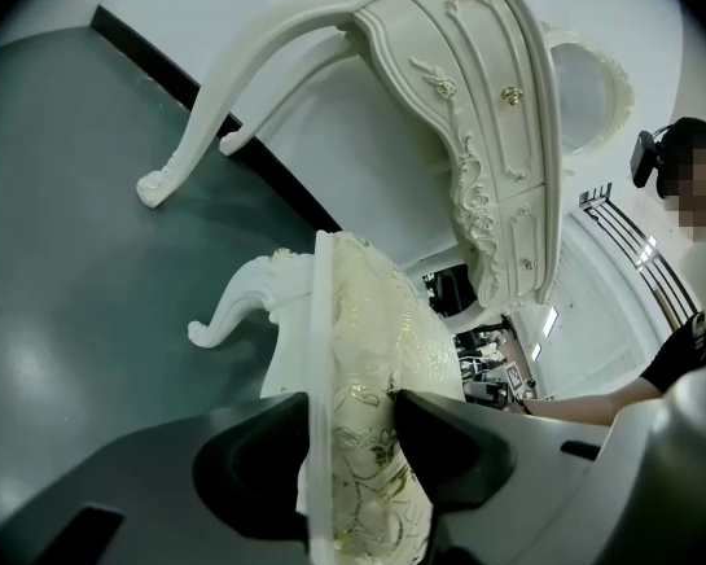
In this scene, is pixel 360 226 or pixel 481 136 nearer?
pixel 481 136

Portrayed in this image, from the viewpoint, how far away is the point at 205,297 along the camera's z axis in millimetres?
389

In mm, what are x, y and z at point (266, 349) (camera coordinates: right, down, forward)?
(-222, 168, 459)

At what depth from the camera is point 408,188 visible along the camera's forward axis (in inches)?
28.96

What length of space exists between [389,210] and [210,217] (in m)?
0.661

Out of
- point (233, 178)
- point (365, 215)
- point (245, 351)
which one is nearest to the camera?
point (245, 351)

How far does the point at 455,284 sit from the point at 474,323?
1.517 feet

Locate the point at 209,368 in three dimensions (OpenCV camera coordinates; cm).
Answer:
(-29.9, 17.3, 33.1)

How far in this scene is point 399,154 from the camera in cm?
64.4

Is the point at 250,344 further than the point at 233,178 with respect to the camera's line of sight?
No

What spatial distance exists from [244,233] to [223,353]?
1.165 feet

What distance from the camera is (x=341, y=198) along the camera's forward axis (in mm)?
786

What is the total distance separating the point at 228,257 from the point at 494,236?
0.669 m

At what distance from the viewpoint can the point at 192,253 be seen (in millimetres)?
397

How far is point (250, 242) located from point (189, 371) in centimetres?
39.4

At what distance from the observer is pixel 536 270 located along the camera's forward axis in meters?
0.443

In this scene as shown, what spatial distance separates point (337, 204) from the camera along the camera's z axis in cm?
80.2

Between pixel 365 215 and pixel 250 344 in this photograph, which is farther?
pixel 365 215

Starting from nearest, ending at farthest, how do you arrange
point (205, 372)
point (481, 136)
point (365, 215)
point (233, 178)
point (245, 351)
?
point (481, 136)
point (205, 372)
point (245, 351)
point (233, 178)
point (365, 215)

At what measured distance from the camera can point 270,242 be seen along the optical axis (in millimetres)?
629

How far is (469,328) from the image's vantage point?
2.270 ft

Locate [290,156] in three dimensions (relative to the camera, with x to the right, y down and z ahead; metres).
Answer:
(-0.232, -0.475, 0.656)

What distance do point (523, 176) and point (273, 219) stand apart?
741mm
